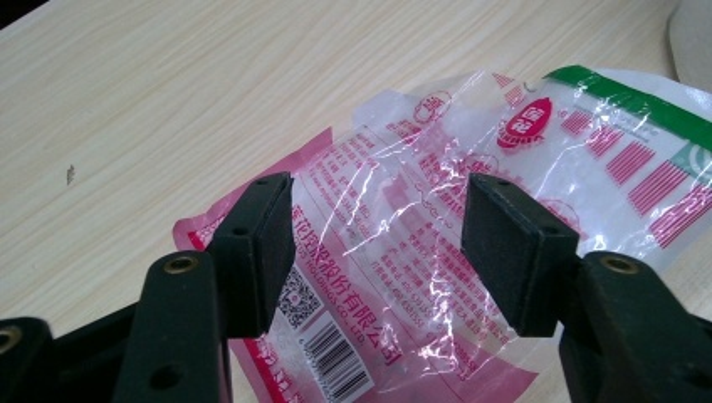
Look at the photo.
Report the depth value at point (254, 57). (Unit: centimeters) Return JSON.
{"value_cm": 26.7}
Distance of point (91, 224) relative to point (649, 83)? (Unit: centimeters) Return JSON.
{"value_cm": 30.6}
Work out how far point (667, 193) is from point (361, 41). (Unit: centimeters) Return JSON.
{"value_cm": 19.9}
